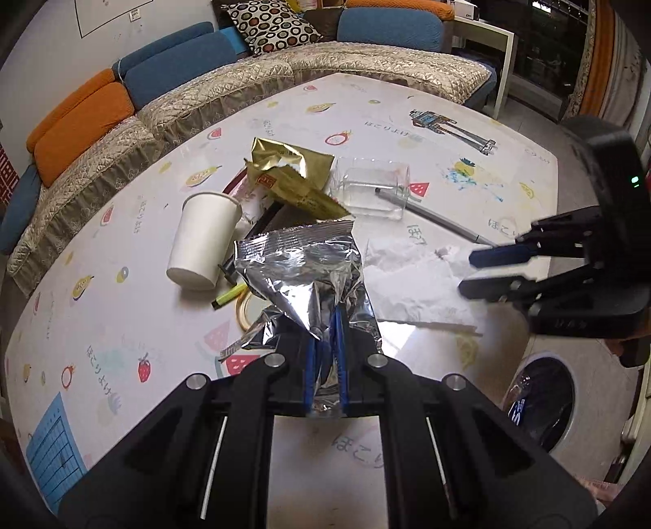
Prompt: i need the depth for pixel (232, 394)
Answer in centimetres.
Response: About 6 cm

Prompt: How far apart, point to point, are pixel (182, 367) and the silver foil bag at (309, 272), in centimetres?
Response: About 18 cm

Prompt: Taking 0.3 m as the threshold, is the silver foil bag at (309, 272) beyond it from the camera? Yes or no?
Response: No

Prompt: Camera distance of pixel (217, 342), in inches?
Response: About 8 in

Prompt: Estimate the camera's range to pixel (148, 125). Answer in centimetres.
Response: About 79 cm

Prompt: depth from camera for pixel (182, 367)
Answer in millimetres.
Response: About 195 mm

